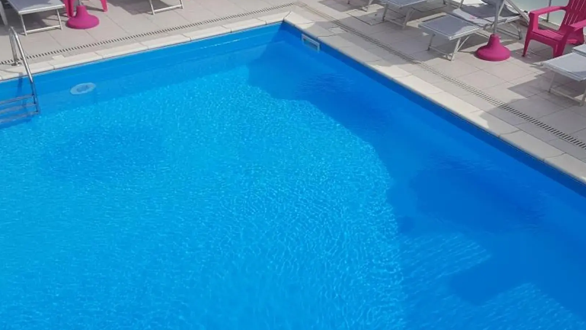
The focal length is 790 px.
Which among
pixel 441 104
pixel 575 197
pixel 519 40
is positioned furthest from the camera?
pixel 519 40

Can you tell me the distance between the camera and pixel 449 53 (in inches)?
439

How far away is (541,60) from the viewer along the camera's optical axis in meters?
10.9

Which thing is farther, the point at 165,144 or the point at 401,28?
the point at 401,28

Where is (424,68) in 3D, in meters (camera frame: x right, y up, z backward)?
(1.83, 1.33, -10.77)

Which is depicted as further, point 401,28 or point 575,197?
point 401,28

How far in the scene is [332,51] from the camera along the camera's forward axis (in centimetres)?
1155

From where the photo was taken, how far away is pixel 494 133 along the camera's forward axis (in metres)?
9.07

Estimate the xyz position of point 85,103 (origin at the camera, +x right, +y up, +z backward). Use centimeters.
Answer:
(-279, 83, -1080)

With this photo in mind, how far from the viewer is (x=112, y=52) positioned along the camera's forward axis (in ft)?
37.5

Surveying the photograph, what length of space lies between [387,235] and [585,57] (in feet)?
12.7

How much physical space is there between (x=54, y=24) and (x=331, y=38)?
436cm

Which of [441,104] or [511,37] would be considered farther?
[511,37]

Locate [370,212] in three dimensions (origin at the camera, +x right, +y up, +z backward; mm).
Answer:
(835, -507, -8410)

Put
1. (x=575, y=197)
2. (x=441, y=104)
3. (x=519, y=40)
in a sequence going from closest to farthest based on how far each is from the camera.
(x=575, y=197)
(x=441, y=104)
(x=519, y=40)

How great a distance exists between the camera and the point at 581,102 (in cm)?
958

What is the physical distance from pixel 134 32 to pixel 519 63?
18.9 ft

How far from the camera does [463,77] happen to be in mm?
10507

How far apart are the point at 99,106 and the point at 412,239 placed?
4.95m

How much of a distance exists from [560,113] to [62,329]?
6.14 metres

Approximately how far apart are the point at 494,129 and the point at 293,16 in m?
4.64

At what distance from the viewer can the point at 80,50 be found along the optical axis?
37.8 feet

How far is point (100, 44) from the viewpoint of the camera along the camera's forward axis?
1173 centimetres
